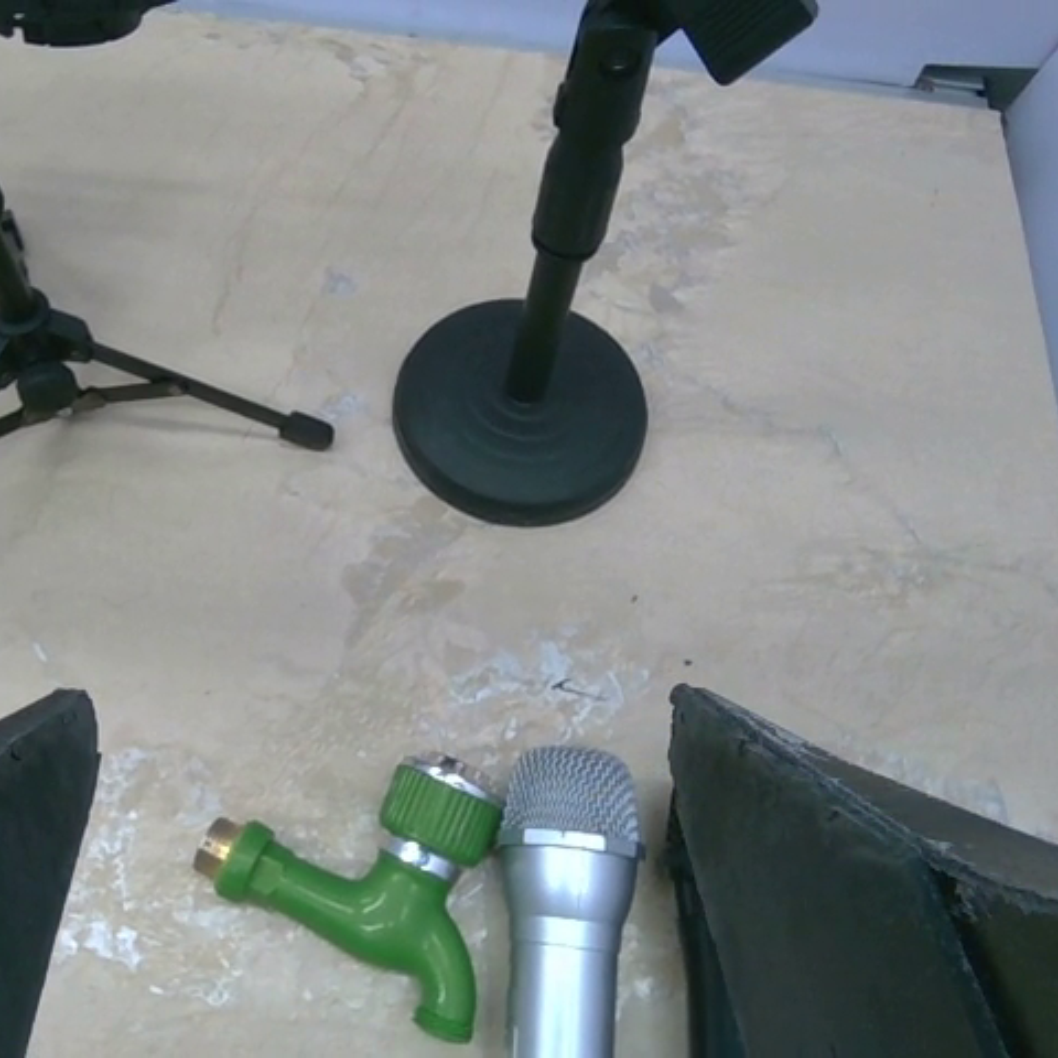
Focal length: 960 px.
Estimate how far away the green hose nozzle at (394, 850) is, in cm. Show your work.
Physical span ≈ 7.1 cm
Edge pixels: (333, 943), (453, 761)
Span in the image = √((453 − 333)² + (943 − 761)²) = 218 px
Distance from the camera = focal length × physical span ÷ span in the image = 960 × 7.1 ÷ 218 = 31.3 cm
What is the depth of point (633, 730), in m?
0.364
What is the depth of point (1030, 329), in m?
0.455
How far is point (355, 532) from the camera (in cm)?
39.6
